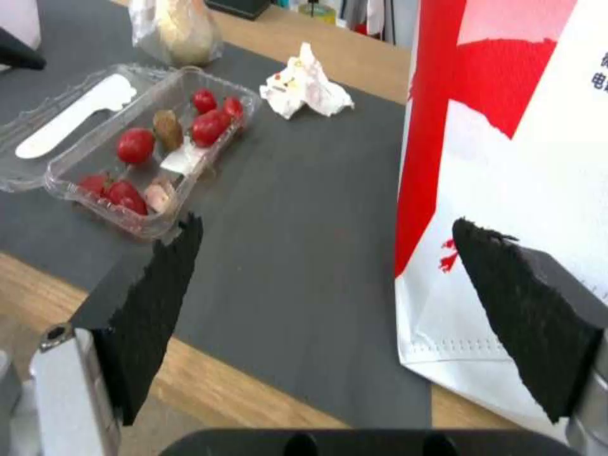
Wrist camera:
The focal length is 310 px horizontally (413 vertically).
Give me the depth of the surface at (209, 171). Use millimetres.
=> about 313 millimetres
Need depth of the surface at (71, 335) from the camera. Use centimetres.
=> about 7.1 centimetres
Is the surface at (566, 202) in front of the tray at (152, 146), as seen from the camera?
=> yes
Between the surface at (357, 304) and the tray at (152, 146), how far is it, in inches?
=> about 8.7 inches
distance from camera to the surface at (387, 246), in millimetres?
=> about 294 millimetres
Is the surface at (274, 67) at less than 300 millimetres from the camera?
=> no
